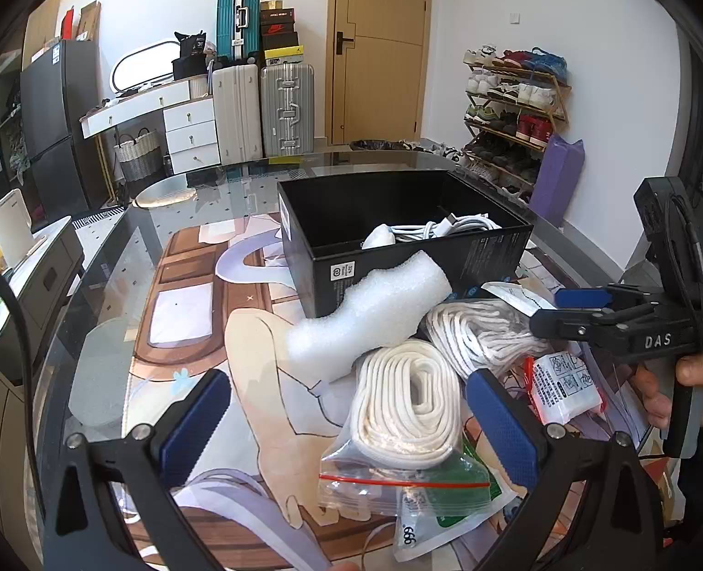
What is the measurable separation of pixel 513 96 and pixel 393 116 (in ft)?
4.455

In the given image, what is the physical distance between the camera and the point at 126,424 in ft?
0.399

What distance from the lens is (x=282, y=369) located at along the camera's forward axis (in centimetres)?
17.1

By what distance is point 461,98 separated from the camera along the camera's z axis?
1.797m

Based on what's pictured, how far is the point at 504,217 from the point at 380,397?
181mm

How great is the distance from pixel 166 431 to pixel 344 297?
0.364 feet

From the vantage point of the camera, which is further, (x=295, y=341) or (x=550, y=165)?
(x=550, y=165)

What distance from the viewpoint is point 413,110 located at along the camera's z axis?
2.262 metres

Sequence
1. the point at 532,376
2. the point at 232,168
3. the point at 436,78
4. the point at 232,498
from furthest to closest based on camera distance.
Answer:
the point at 436,78 → the point at 232,168 → the point at 532,376 → the point at 232,498

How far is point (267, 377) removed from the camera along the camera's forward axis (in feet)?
0.541

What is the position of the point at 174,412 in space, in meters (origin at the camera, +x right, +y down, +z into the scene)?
(-0.055, 0.039, 0.069)

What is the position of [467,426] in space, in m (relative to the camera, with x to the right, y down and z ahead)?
(0.070, 0.084, 0.143)

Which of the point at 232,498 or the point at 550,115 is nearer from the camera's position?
the point at 232,498

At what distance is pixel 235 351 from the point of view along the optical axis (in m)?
0.178

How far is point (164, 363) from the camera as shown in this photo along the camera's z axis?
0.163 m

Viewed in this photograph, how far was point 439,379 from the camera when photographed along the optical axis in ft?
0.463

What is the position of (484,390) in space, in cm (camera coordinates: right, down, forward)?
(4.9, 3.9, 9.2)

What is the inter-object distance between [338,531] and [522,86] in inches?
69.30

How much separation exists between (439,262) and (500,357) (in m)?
0.068

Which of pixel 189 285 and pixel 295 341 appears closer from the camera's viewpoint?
pixel 295 341

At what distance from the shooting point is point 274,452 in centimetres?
12.9

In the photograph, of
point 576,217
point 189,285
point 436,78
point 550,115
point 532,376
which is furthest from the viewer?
point 436,78

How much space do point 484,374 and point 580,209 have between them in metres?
1.712
